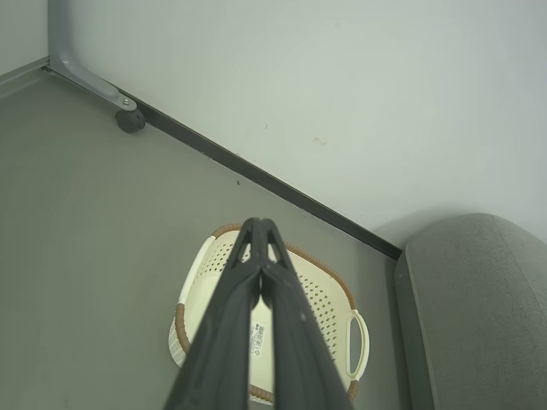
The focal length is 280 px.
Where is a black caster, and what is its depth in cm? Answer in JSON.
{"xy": [130, 118], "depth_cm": 63.0}
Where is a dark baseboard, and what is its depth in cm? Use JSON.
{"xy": [160, 121], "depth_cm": 69.4}
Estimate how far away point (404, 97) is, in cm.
55.1
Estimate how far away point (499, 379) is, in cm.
42.8
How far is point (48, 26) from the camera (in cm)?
53.1
